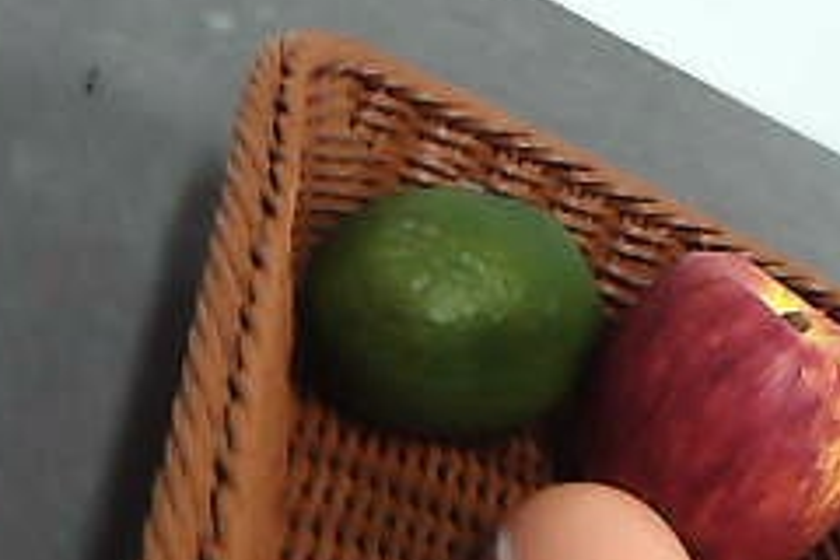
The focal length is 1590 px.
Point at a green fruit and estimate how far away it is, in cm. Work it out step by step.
Pixel: (449, 295)
Edge pixels: (436, 435), (467, 189)
Apparent span = √((467 - 436)² + (435 - 189)²) = 248 px
Actual span ≈ 5.6 cm
Depth = focal length · actual span / apparent span = 1590 · 5.6 / 248 = 35.9 cm
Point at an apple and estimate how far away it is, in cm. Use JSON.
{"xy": [736, 407], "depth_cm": 35.6}
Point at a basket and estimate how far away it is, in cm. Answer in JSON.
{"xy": [309, 540], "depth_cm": 32.7}
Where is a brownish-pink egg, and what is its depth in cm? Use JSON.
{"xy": [565, 533], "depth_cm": 31.6}
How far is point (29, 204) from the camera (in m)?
0.393
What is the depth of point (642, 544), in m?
0.318
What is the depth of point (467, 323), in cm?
34.7
